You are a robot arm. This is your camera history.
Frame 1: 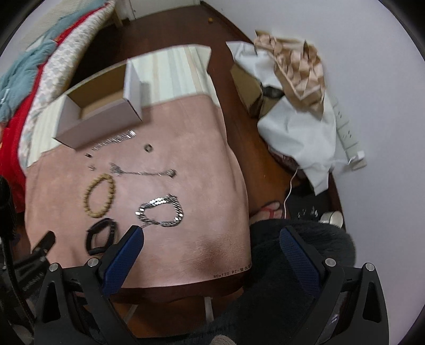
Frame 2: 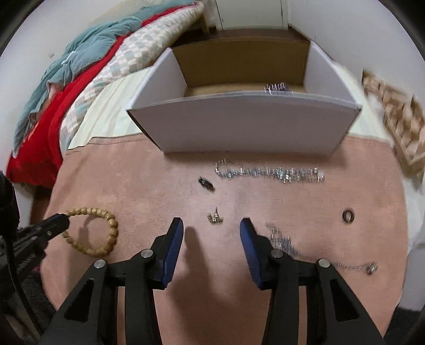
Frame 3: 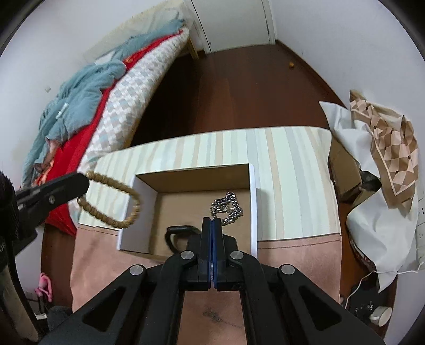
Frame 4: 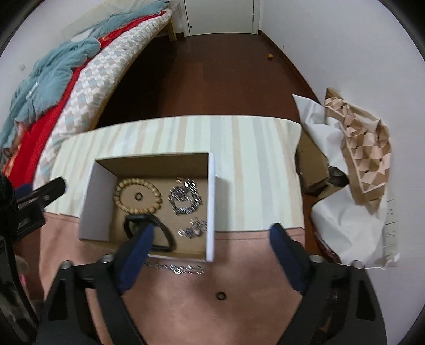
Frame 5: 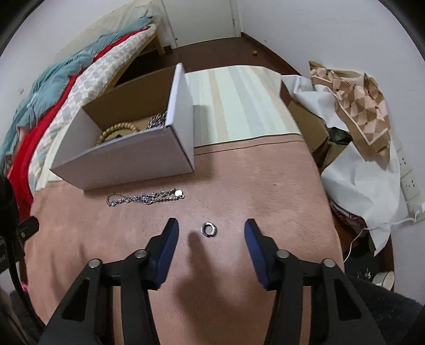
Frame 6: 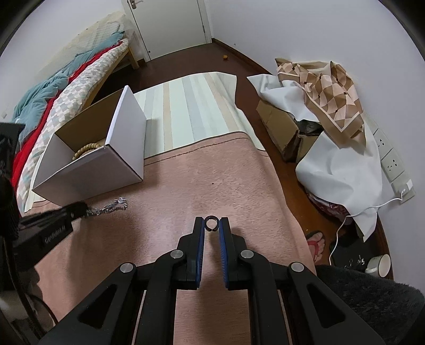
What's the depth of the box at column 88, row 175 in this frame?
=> 142 mm
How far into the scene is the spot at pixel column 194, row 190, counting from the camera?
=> 164 mm
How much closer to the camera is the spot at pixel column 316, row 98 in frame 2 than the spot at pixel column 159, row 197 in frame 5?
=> 84 mm
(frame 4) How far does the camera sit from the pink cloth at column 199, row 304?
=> 179 mm
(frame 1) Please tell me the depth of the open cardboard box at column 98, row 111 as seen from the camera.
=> 199 mm
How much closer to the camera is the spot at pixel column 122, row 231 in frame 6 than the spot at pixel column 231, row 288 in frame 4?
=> 32 mm
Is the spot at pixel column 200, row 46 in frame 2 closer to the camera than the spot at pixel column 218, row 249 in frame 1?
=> Yes
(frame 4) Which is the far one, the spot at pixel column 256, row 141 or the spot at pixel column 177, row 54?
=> The spot at pixel column 177, row 54
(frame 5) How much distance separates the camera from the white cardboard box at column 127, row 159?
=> 136 mm
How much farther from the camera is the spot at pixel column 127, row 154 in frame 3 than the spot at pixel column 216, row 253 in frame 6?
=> 239 mm
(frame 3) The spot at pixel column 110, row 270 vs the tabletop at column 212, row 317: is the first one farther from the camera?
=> Yes
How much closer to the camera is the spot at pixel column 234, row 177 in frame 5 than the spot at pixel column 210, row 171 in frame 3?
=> 52 mm
